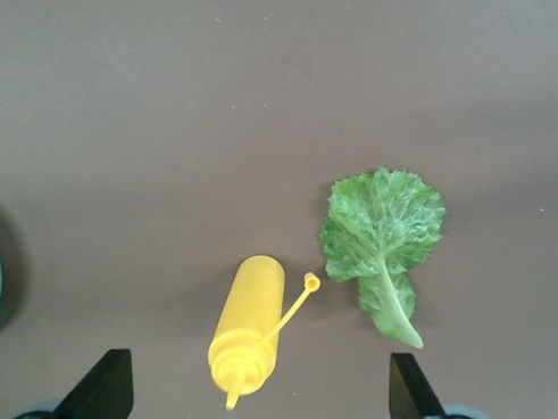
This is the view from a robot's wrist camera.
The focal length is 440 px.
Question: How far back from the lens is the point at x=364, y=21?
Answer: Depth: 36.7 cm.

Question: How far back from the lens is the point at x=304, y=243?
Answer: Depth: 42.9 cm.

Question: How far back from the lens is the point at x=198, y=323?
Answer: Depth: 46.2 cm.

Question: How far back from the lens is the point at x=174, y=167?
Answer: Depth: 41.4 cm.

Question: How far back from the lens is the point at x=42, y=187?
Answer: Depth: 42.7 cm.

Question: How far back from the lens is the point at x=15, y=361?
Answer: Depth: 48.9 cm.

